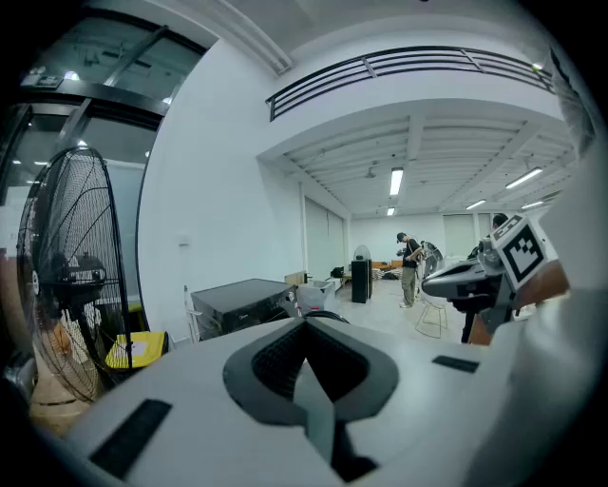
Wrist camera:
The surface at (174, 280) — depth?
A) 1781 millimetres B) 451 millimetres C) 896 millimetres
C
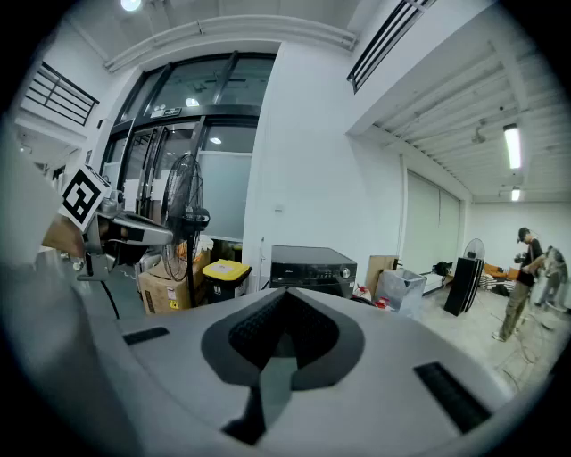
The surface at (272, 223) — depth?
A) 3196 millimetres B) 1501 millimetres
B
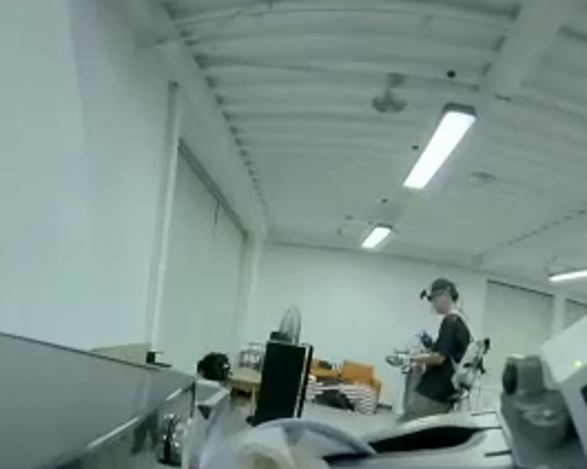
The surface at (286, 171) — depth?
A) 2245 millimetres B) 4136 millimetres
B
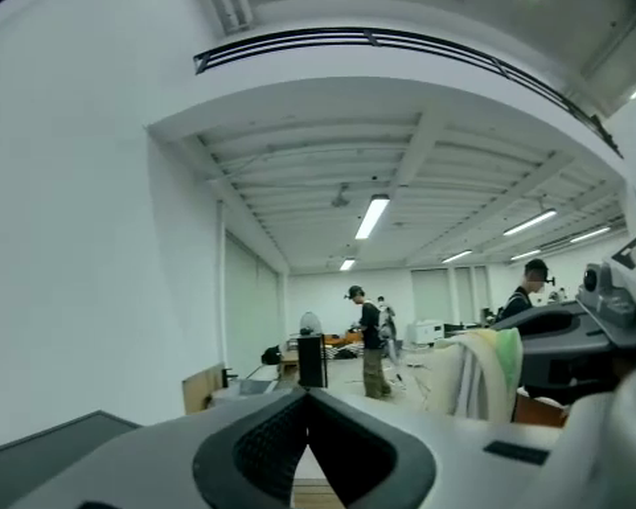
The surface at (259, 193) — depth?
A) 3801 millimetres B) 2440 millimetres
B
